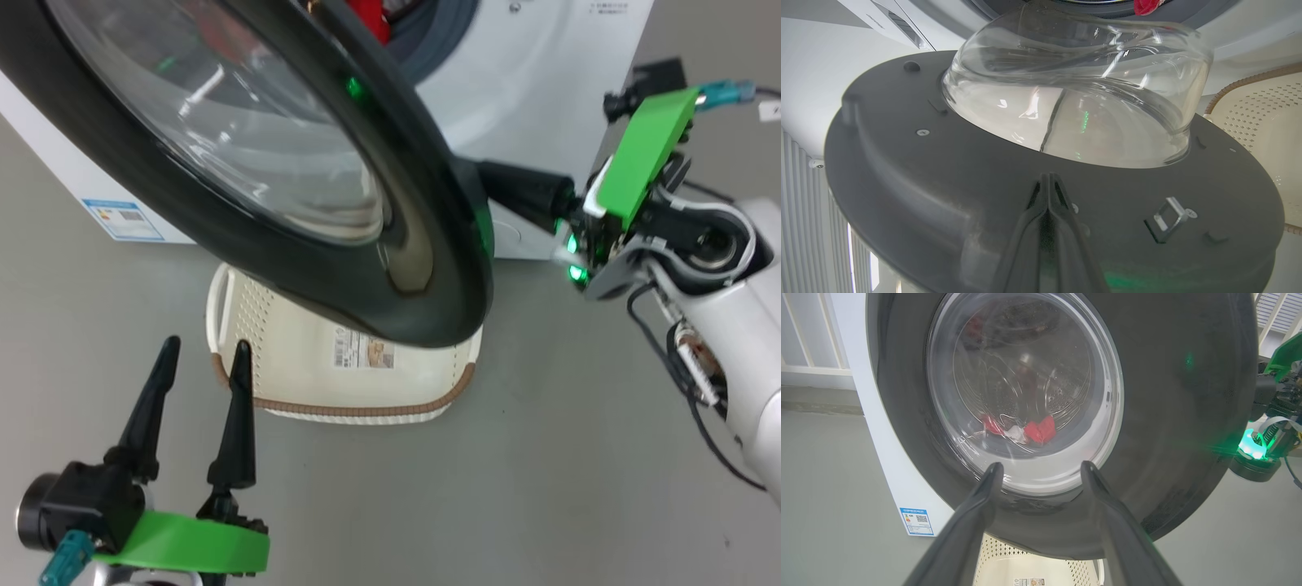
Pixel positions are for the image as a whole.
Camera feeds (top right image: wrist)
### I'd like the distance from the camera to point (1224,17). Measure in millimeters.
Looks like 240mm.

